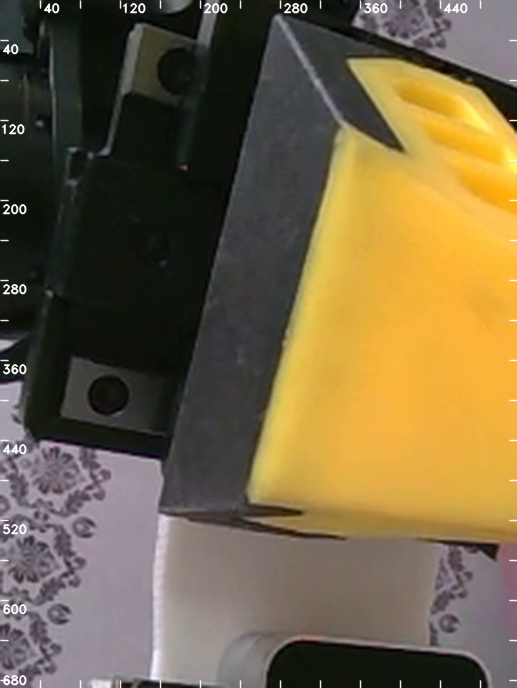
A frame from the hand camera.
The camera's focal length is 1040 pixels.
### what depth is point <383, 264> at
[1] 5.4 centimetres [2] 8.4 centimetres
[2] 8.4 centimetres

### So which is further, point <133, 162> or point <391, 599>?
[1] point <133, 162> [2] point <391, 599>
[2] point <391, 599>

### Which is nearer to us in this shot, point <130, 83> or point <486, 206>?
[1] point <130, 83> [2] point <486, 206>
[2] point <486, 206>

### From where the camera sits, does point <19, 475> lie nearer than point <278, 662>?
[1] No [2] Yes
[1] No

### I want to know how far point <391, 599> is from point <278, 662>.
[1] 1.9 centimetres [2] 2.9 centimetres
[2] 2.9 centimetres

